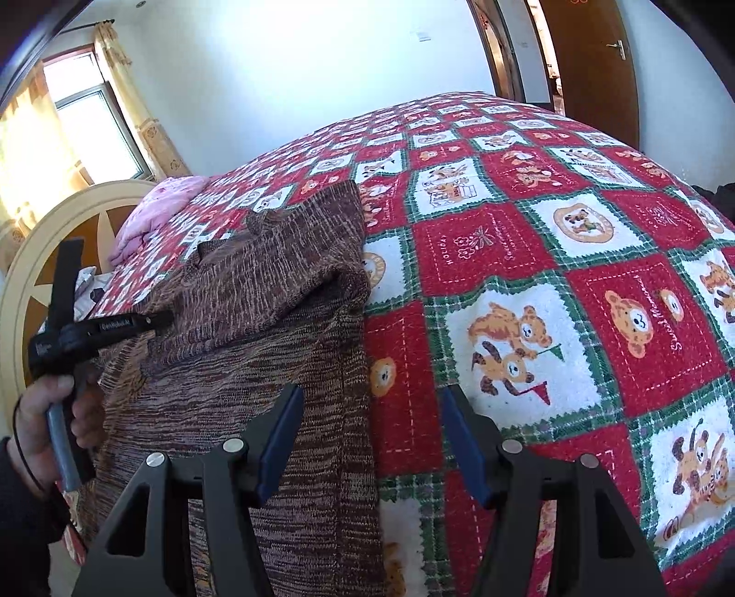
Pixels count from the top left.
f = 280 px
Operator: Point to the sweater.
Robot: x=257, y=331
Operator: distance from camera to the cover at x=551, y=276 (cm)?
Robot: 14.5cm
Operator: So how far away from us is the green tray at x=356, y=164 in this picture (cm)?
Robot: can't see any green tray
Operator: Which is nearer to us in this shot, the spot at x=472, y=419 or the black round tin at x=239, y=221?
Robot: can't see any black round tin
